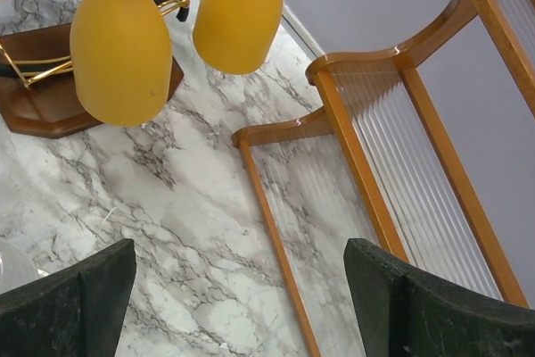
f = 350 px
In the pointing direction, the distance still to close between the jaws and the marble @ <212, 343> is 4.4 cm.
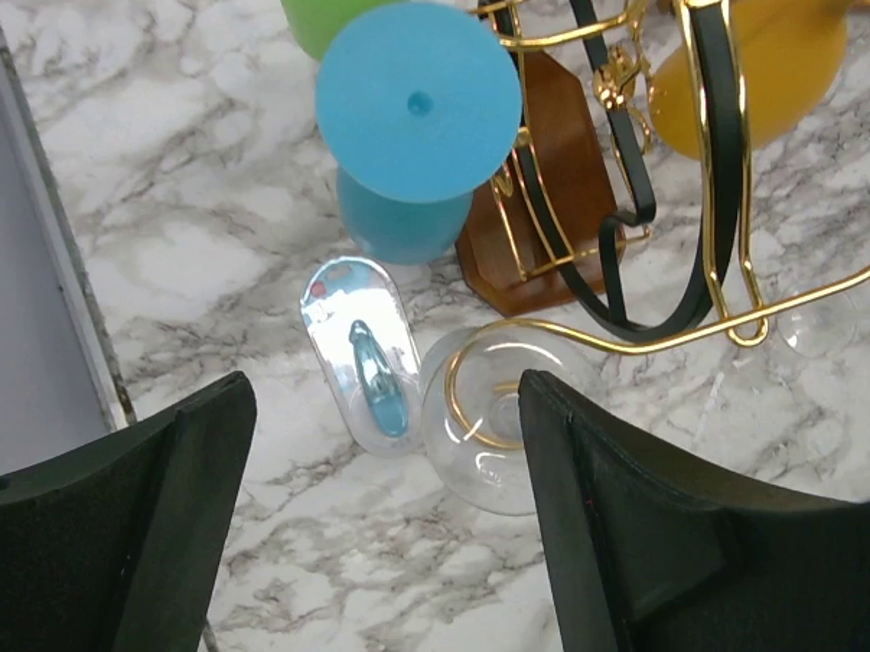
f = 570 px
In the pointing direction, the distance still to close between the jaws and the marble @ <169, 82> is 38.0 cm.
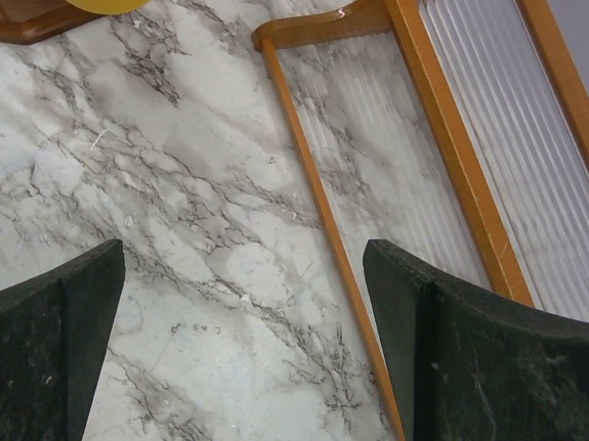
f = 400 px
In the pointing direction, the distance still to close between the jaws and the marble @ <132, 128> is 20.2 cm.
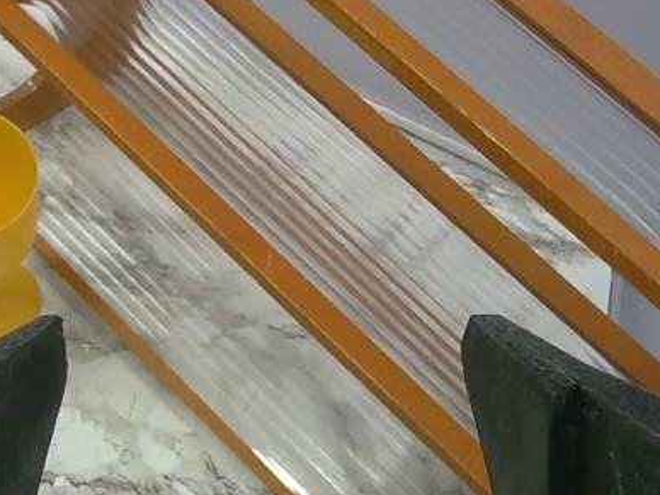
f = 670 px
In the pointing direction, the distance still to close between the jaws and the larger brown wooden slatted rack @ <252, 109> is 36.1 cm.
